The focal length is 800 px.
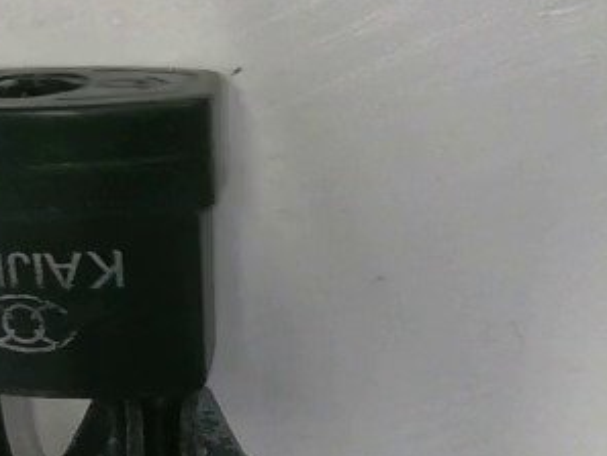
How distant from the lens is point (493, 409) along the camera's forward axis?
146 mm

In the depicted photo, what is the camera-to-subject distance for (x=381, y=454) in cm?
15.0

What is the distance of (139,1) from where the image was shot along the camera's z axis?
12.8cm

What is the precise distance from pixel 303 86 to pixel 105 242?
0.042m

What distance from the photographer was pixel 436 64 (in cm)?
12.9

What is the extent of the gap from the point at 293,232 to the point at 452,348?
3.4cm

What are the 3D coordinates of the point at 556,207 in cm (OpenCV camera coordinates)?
(3.9, -0.3, 13.5)

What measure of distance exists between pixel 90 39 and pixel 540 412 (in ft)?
0.326

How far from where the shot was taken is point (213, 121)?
112mm

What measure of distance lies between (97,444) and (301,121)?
6.0 cm

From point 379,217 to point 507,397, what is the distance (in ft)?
0.131

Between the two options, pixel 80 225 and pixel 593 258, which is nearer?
pixel 80 225

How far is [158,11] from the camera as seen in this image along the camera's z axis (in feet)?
0.421

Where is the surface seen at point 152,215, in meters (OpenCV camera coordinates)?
(-0.021, -0.002, 0.110)

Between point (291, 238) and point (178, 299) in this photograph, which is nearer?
point (178, 299)

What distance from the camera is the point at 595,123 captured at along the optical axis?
0.131 meters

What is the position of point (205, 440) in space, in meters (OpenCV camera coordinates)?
(-0.014, 0.030, 0.112)

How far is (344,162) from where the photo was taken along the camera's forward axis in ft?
0.440

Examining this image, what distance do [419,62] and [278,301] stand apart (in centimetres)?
4.5

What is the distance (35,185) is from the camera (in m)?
0.106
